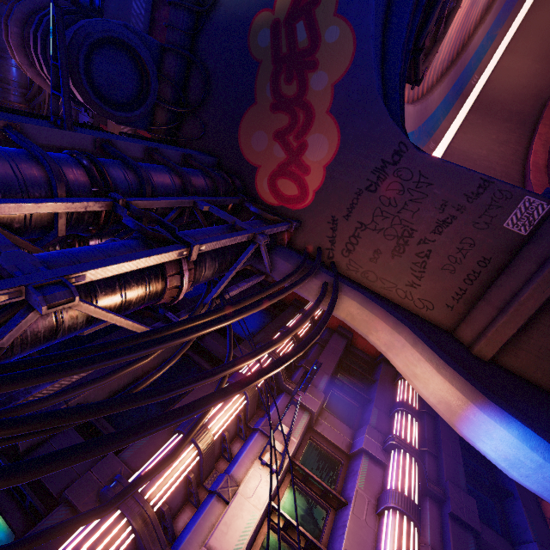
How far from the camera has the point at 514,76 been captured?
31.0 meters

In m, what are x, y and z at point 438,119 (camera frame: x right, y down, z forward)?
(15.55, -14.74, 26.12)

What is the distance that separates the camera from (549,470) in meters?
5.30

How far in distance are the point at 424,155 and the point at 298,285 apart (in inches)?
220

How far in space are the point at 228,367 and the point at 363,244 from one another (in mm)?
6965

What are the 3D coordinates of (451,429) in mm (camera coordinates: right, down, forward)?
(6281, 5487, 9781)

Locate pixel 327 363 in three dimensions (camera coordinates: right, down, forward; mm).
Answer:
(2016, 3361, 10492)

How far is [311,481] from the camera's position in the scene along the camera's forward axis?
6980 mm

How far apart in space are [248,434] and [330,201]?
307 inches

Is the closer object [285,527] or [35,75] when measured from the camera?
[285,527]

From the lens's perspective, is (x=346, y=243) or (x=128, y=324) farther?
(x=346, y=243)

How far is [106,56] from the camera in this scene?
8.28 m

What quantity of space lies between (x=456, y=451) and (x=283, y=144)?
12.0 meters

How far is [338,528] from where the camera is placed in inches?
242

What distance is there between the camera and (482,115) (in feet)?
94.4

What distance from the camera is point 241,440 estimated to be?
7234 mm

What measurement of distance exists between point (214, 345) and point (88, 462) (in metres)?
4.62

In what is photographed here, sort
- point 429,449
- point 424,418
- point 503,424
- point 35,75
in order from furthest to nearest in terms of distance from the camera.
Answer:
point 35,75, point 424,418, point 429,449, point 503,424

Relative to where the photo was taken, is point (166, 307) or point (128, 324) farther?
point (166, 307)

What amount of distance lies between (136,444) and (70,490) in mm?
1238

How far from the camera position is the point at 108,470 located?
5234mm

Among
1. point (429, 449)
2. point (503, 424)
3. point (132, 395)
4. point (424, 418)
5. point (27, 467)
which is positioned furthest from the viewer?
point (424, 418)

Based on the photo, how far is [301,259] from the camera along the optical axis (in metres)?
9.35
